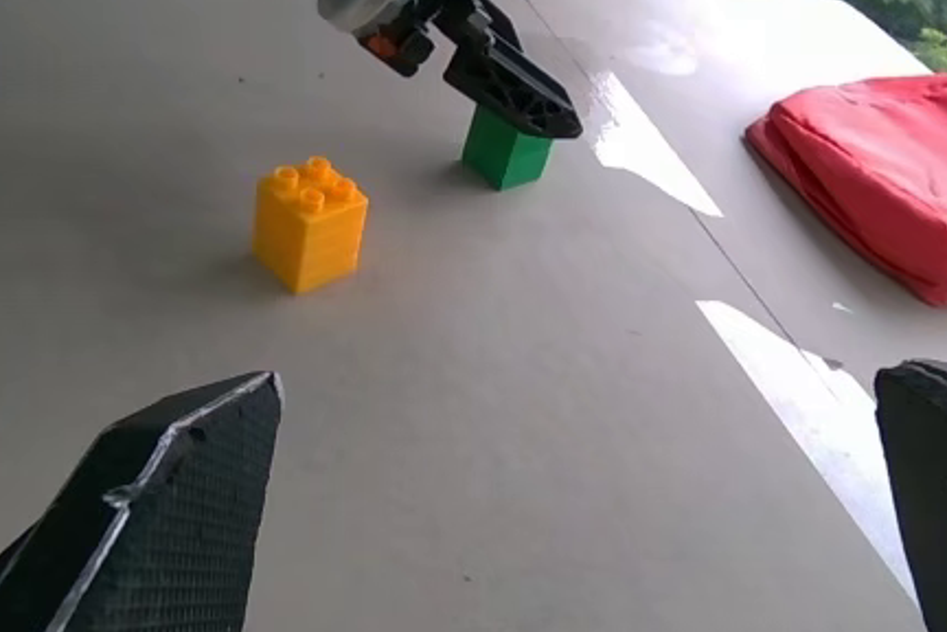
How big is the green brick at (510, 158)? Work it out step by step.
Physical size ≈ 4.2 cm
Edge pixels: (467, 137), (540, 173)
Apparent size = √((540 - 467)² + (173 - 137)²) = 81 px
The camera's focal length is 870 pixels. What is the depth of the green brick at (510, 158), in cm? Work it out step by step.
Distance from the camera = focal length · physical size / apparent size = 870 · 4.2 / 81 = 45.1 cm
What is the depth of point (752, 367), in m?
0.386
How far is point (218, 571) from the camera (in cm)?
8.1
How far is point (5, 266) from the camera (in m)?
0.309
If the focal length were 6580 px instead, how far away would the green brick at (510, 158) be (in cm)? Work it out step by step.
Distance from the camera = focal length · physical size / apparent size = 6580 · 4.2 / 81 = 341.2 cm
